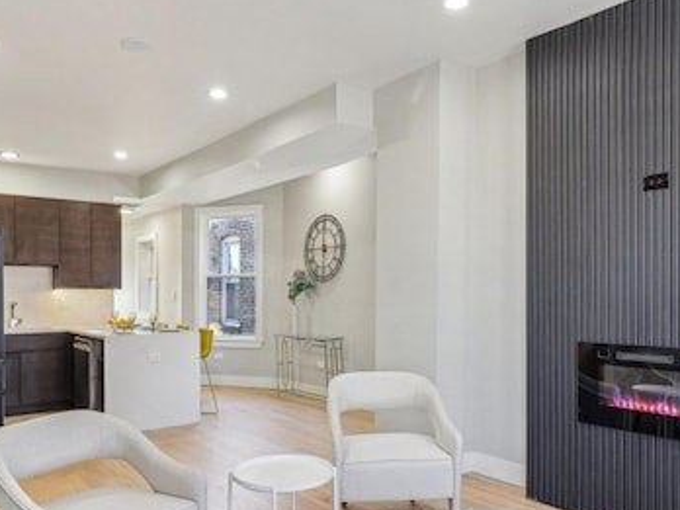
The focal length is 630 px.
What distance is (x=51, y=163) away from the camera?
7.16m

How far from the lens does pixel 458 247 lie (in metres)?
4.20

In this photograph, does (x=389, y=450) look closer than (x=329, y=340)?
Yes

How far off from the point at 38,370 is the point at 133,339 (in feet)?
5.08

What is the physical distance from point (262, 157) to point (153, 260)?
402 centimetres

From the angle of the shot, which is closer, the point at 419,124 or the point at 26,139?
the point at 419,124

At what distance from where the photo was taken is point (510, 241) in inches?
159

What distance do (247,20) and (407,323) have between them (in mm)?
2141

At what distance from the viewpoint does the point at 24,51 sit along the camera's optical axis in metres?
4.05

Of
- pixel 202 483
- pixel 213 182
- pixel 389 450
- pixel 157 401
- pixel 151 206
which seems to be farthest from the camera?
pixel 151 206

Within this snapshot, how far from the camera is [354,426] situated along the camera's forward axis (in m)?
5.92

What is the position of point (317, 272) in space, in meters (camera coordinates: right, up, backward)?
(-0.28, -0.23, -7.58)

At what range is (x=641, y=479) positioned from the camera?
123 inches

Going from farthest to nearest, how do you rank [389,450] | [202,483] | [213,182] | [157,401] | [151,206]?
[151,206] > [213,182] > [157,401] > [389,450] > [202,483]

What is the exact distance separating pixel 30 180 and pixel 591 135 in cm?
621

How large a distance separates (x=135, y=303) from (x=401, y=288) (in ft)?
19.8

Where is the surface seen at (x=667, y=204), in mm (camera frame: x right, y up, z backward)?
(1615, 241, -3155)

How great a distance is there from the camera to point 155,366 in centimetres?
561

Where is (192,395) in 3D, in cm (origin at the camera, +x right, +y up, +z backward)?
(-141, -135, -585)

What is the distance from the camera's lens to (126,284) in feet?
30.8

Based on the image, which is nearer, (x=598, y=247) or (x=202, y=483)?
(x=202, y=483)

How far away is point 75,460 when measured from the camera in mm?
2462

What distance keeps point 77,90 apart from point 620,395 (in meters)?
4.24
